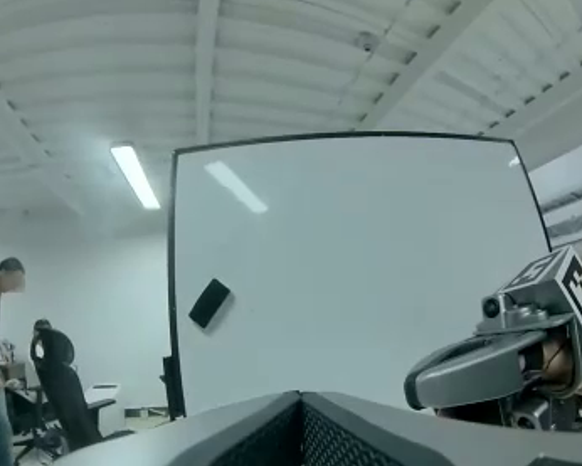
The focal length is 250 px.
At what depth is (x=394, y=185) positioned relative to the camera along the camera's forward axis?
26.62 inches

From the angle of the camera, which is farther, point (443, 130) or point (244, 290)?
point (443, 130)

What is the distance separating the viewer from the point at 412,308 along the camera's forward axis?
1.888 ft

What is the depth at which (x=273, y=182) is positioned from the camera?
67.6cm

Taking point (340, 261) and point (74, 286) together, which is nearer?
point (340, 261)

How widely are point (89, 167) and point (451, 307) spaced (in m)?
3.416

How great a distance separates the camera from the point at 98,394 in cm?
200.5

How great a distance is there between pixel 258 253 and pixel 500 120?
10.751ft

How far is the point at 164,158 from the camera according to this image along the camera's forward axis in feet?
8.585

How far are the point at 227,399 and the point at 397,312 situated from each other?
46.3 centimetres

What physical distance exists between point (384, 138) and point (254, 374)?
74.0 cm

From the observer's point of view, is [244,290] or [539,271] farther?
[244,290]

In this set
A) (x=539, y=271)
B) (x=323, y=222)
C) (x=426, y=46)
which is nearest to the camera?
(x=539, y=271)

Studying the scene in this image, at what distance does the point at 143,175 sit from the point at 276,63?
146.9cm

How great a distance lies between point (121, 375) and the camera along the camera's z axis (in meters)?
2.603

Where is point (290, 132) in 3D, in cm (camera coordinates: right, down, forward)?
(-1.4, -101.0, 248.0)

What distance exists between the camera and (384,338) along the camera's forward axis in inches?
21.79

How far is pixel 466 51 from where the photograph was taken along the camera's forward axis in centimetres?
154.2

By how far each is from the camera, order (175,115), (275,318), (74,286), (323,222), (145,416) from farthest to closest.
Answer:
(74,286) → (145,416) → (175,115) → (323,222) → (275,318)

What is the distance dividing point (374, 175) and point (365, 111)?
1940mm

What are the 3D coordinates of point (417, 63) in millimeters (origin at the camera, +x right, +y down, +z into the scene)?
(947, -1336, 1661)

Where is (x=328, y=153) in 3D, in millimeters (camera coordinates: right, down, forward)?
(105, -225, 704)

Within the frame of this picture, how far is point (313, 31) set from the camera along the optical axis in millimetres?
1474
